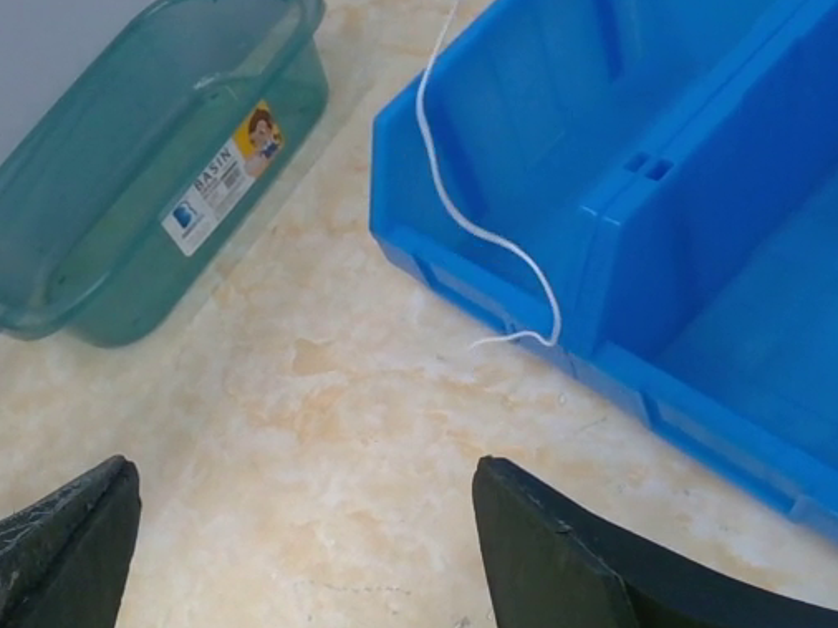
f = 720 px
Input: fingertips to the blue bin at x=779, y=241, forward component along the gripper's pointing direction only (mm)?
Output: The blue bin at x=779, y=241 lies ahead of the gripper tips, along the gripper axis, by 209 millimetres.
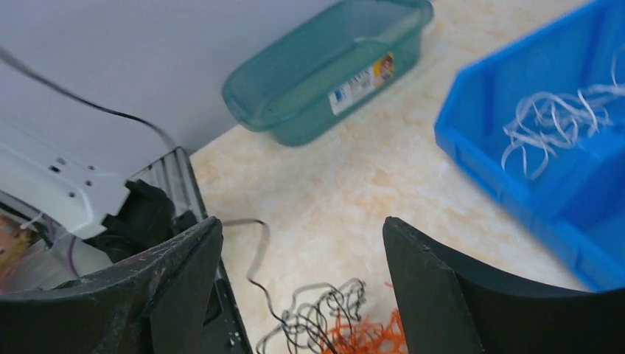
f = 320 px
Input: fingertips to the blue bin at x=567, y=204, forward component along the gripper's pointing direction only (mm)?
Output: The blue bin at x=567, y=204 lies ahead of the gripper tips, along the gripper axis, by 66 millimetres.
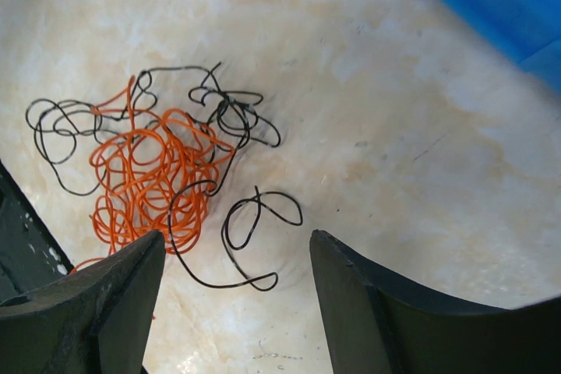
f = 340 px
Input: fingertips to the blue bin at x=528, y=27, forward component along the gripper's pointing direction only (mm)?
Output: The blue bin at x=528, y=27 lies ahead of the gripper tips, along the gripper axis, by 30 millimetres.
